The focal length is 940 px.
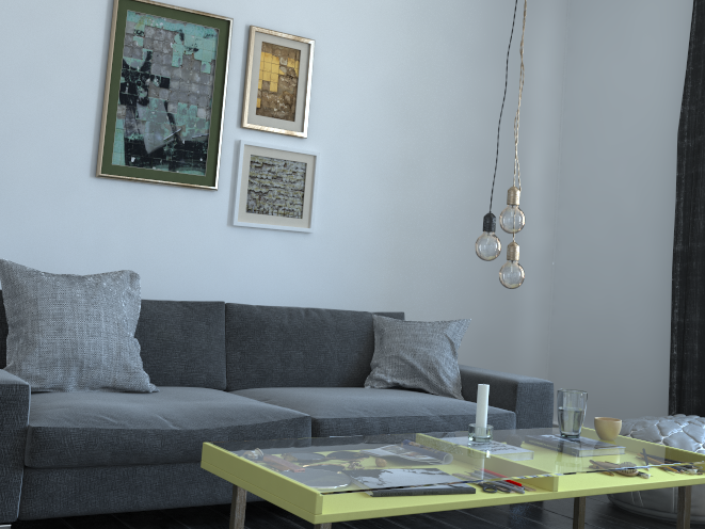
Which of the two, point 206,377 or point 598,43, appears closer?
point 206,377

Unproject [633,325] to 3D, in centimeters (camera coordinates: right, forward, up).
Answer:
(152, 502, -33)

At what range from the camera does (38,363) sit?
3338mm

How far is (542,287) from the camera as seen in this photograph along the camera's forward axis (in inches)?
218

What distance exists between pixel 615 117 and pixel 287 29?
1947mm

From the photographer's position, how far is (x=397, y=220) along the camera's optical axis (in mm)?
4966

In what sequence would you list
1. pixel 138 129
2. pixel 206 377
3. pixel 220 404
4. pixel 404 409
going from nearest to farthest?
pixel 220 404 → pixel 404 409 → pixel 206 377 → pixel 138 129

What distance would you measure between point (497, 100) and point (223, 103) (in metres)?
1.71

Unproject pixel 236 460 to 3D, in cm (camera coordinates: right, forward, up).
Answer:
(-28, 236, -48)

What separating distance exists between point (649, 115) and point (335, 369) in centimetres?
225

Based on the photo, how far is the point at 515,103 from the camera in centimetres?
538

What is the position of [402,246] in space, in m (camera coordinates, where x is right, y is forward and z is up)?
(0.27, 4.99, 0.09)

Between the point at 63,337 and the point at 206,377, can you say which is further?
the point at 206,377

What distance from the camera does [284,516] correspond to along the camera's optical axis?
3433mm

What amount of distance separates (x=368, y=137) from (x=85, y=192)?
1.48 m

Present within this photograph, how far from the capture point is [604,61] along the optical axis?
17.4 feet

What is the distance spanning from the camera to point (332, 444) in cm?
988

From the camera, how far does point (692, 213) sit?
4.53 m

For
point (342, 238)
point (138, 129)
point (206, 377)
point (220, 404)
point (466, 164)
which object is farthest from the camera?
point (466, 164)

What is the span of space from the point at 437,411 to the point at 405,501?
1.53 meters

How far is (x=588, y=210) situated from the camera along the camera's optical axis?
5351 mm

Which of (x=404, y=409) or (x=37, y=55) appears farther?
(x=37, y=55)

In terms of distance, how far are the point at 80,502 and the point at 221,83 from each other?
2.13 meters
